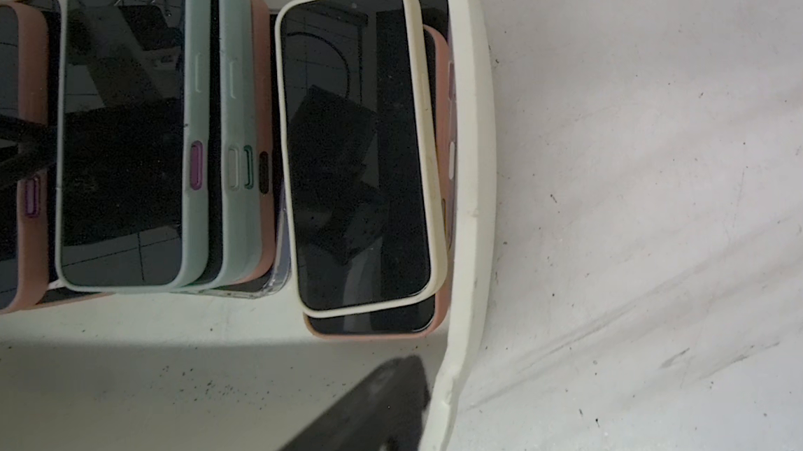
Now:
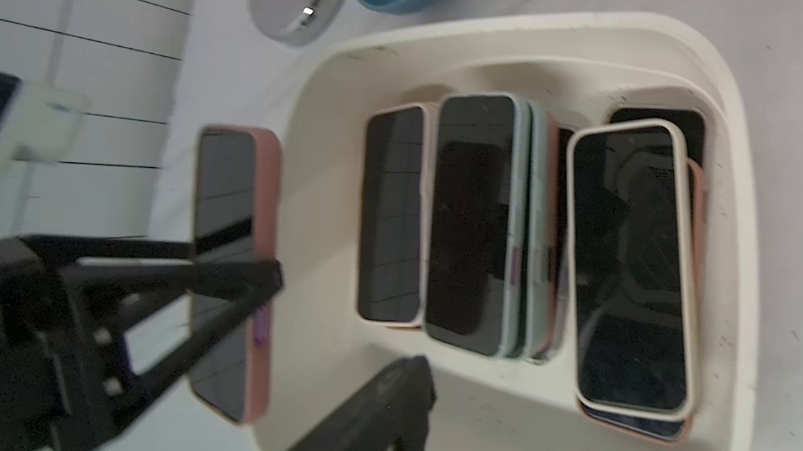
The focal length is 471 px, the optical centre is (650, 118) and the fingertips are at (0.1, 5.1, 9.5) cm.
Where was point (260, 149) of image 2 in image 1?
out of view
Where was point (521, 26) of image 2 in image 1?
out of view
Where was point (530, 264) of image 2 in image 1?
[223, 164]
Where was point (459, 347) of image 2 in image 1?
[122, 289]
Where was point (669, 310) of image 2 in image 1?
[406, 187]
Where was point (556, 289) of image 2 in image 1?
[276, 205]
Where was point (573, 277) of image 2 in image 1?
[290, 186]
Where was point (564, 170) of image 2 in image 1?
[274, 57]
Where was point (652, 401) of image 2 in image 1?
[392, 289]
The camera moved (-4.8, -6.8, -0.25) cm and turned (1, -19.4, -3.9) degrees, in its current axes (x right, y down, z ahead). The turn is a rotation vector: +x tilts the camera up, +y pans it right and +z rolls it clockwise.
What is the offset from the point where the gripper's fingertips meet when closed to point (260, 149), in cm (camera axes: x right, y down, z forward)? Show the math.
Same point in image 1: out of view, so can't triangulate
Depth by eye ≈ 24.5 cm
Right of the camera = (x - centre x) · depth / focal length = (260 - 650) · 24.5 / 471 = -20.3 cm
Down from the camera = (y - centre y) · depth / focal length = (149 - 118) · 24.5 / 471 = 1.6 cm
From the fingertips = (right, down, depth) - fingertips = (-20.3, 1.6, 24.5) - (0.1, 5.1, 9.5) = (-20.4, -3.5, 15.0) cm
Between the fingers? no
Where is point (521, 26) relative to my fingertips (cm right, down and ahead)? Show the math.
Same point in image 1: out of view, so can't triangulate
Depth by eye ≈ 27.8 cm
Right of the camera ≈ -7.6 cm
Down from the camera ≈ -5.0 cm
From the fingertips = (right, down, depth) - fingertips = (-7.6, -5.0, 27.8) - (0.1, 5.1, 9.5) = (-7.7, -10.1, 18.3) cm
Between the fingers? no
